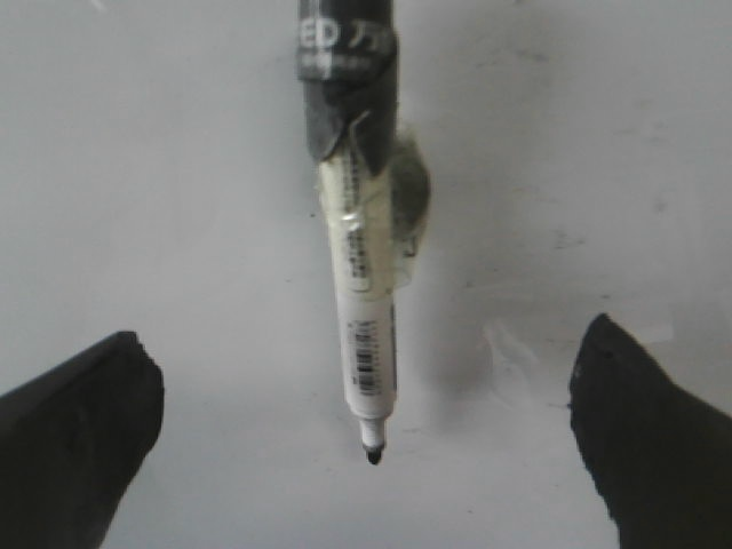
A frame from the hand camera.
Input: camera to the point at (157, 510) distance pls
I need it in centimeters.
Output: It's 18.7 cm away.
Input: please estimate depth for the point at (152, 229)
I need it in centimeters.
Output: Approximately 14.9 cm.
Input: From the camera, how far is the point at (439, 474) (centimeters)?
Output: The depth is 17.8 cm.
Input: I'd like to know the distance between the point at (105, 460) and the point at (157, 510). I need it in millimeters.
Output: Around 122 mm.
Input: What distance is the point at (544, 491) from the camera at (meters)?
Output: Approximately 0.179 m.
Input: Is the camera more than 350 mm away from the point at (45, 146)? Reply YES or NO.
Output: NO
